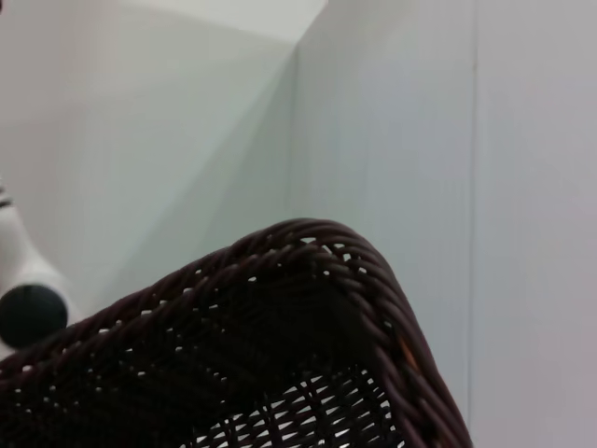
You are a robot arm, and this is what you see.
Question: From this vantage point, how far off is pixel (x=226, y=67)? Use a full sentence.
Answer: Measured from the camera, pixel (x=226, y=67) is 1.76 metres away.

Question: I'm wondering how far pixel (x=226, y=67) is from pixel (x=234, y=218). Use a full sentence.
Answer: The vector from pixel (x=234, y=218) to pixel (x=226, y=67) has a length of 0.47 metres.

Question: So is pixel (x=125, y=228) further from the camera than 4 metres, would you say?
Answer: No.

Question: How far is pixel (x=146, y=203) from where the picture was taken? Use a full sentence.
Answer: Looking through the camera, pixel (x=146, y=203) is about 1.61 metres away.

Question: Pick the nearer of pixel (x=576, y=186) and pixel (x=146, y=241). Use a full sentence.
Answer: Depth-wise, of pixel (x=576, y=186) and pixel (x=146, y=241), the nearer is pixel (x=576, y=186).

